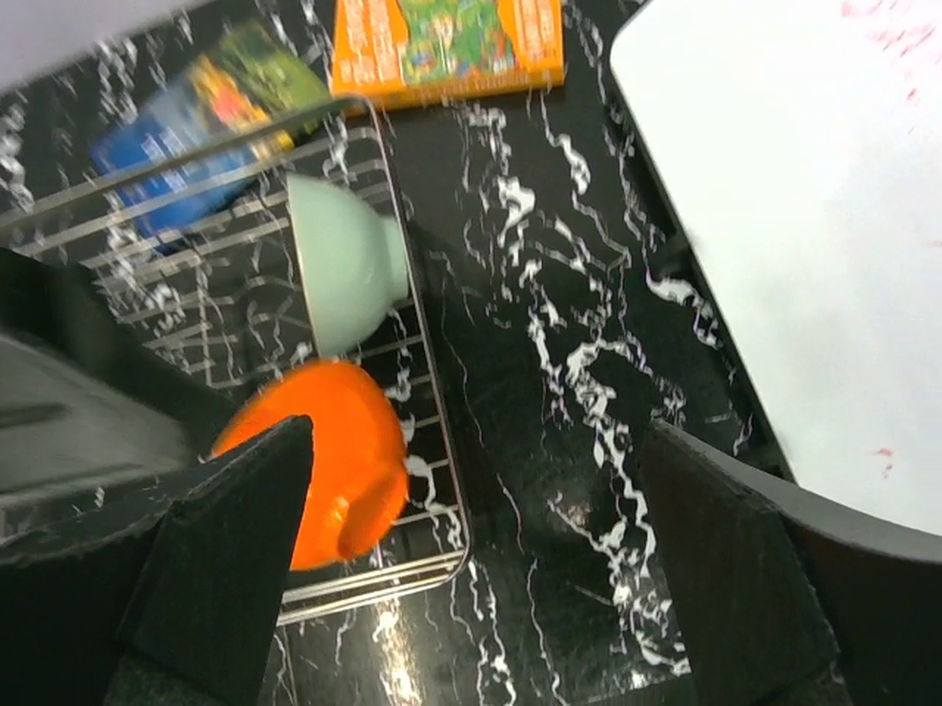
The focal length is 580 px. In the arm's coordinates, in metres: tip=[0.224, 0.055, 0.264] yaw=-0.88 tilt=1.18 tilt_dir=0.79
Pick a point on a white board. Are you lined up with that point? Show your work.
White board: pixel (789, 116)
Spot straight below the gripper: (564, 494)
Offset right in the picture: about 0.152 m
Offset up in the picture: about 0.209 m
Picture right, in the arm's axes = (cos(yaw), sin(yaw)) = (cos(-0.88), sin(-0.88)) = (0.637, -0.771)
Picture up, in the arm's axes = (-sin(yaw), cos(yaw)) = (0.771, 0.637)
Move = offset right * picture right + offset up * picture up = 0.152 * (0.637, -0.771) + 0.209 * (0.771, 0.637) = (0.258, 0.016) m
New position = tip + move = (0.224, 0.055) + (0.258, 0.016) = (0.482, 0.071) m
Distance to move = sqrt(0.258^2 + 0.016^2) = 0.258 m
Lined up (within 0.02 m)? 0.258 >= 0.02, so no
